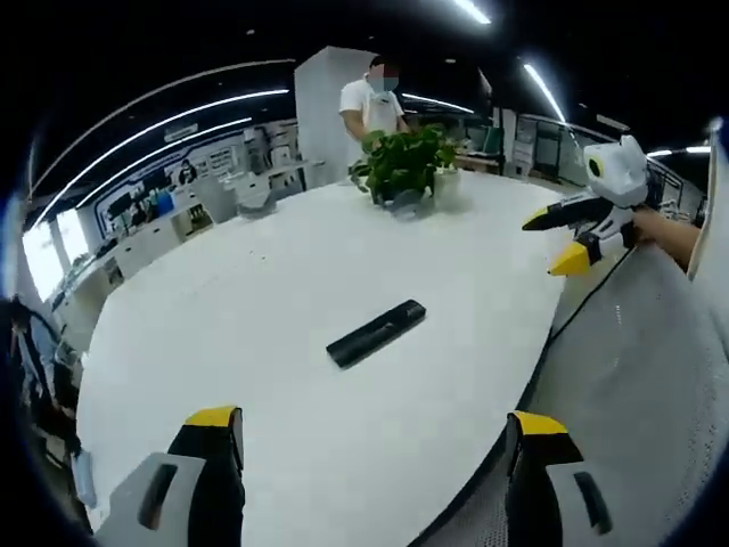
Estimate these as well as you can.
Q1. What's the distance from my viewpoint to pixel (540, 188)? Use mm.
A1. about 1090 millimeters

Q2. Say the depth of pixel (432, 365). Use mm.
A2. about 284 millimeters

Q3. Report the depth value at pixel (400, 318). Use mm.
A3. about 335 millimeters

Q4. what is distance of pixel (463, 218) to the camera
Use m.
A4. about 0.667 meters

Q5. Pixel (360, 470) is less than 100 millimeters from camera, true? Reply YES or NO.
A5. NO

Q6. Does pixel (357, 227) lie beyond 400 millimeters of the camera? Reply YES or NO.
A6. YES

